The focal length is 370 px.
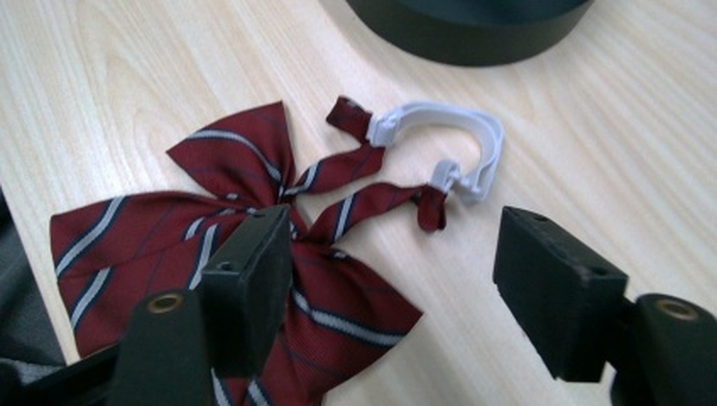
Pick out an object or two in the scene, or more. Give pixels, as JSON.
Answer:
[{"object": "maroon striped bow tie", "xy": [168, 249]}]

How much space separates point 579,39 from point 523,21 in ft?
0.147

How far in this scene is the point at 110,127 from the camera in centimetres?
18.0

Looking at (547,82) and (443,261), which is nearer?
(443,261)

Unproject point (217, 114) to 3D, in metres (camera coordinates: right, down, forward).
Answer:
(-0.070, -0.044, 0.183)

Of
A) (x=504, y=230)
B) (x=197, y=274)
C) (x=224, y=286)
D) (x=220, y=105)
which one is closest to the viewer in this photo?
(x=224, y=286)

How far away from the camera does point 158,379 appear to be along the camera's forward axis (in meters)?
0.048

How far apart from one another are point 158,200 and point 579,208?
193mm

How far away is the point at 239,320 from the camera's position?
0.218ft

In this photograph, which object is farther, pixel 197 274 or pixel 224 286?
pixel 197 274

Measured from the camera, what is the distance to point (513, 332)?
0.155 m

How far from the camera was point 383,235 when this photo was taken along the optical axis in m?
0.167

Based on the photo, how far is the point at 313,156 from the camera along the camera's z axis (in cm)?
17.8

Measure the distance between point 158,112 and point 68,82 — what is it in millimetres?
52

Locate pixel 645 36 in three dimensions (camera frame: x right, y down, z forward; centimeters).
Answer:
(16.0, -9.3, 20.3)

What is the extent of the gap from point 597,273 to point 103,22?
0.251 m

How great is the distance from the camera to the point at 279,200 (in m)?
0.158

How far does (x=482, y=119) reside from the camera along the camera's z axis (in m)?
0.177
